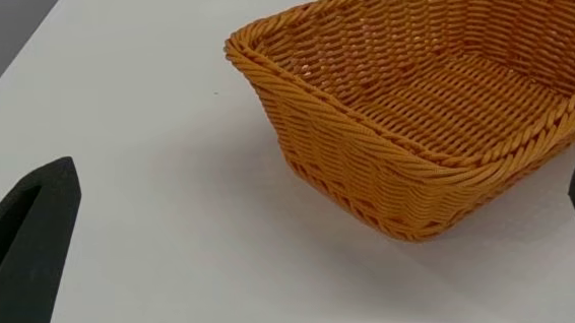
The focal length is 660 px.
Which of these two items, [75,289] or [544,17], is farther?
[544,17]

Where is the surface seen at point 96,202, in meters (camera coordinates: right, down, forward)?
(-0.123, 0.027, 0.419)

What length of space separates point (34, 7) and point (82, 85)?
0.294 metres

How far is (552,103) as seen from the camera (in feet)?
1.792

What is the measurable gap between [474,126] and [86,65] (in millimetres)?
323

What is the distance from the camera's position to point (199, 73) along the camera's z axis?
22.07 inches

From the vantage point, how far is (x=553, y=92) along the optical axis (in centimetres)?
55.8

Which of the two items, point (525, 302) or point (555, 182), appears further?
point (555, 182)

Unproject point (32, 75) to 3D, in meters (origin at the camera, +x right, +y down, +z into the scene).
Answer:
(-0.209, -0.070, 0.540)

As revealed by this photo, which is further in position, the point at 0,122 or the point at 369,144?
the point at 0,122

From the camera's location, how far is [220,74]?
563mm

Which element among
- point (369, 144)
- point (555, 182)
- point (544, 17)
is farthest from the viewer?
point (544, 17)

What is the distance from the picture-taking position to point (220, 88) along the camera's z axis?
0.545 meters

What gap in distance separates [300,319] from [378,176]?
0.298 ft

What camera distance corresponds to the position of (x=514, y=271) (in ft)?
1.305

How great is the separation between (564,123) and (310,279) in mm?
168

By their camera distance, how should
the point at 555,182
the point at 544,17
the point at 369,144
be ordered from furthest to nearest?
the point at 544,17 > the point at 555,182 > the point at 369,144

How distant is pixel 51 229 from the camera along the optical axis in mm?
105

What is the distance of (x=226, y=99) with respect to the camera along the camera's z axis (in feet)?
1.749

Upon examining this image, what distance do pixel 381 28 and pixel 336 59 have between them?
55 millimetres

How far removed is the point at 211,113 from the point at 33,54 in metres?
0.177

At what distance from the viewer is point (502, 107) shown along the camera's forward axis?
54.0 centimetres

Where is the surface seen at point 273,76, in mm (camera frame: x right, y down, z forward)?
(-8, -49, 391)
